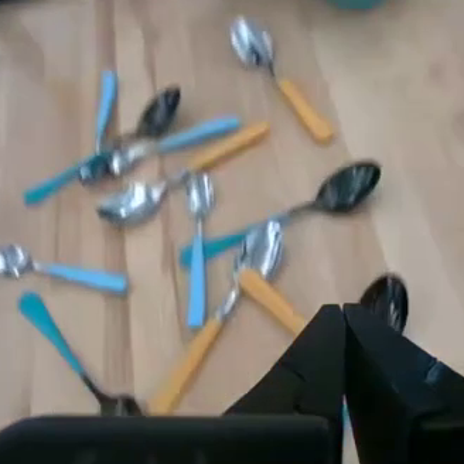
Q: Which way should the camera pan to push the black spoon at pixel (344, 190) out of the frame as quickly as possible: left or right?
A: Left.
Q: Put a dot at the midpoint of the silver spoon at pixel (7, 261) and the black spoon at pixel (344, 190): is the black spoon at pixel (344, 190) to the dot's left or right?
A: Right.
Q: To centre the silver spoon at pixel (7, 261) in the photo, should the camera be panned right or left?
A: Left.
